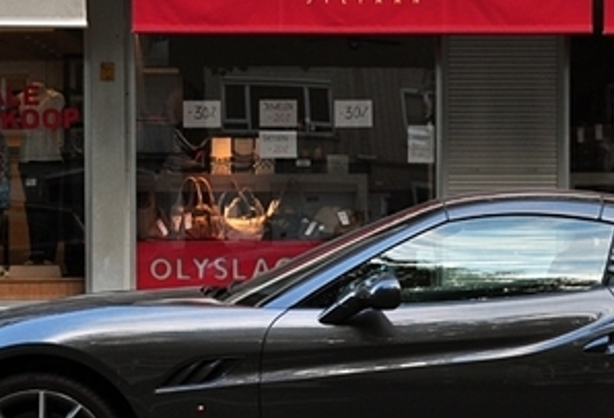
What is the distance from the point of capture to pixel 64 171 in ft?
41.5

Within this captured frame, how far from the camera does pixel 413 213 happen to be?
563 centimetres

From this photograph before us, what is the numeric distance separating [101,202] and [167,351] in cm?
750

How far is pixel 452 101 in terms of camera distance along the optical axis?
1241 cm

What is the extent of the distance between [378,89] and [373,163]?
734 millimetres

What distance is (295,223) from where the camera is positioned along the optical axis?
12651mm

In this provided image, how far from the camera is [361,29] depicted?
1158 cm

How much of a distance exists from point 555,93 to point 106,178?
14.7 ft

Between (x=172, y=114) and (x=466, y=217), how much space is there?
754cm

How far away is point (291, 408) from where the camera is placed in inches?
201

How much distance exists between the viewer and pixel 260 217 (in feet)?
41.5

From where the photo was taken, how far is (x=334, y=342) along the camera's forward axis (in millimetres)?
5141

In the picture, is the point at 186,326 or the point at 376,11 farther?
the point at 376,11

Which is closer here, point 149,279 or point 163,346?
point 163,346

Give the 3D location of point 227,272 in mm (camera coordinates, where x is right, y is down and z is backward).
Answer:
(-768, 624, -12471)

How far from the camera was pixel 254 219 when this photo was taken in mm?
12646

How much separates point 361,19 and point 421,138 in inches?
61.0

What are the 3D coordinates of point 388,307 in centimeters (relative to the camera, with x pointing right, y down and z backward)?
(32, 39, -505)

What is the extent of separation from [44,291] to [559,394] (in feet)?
27.8

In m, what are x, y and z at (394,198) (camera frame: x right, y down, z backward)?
(0.87, -0.10, -12.61)

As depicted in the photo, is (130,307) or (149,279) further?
(149,279)
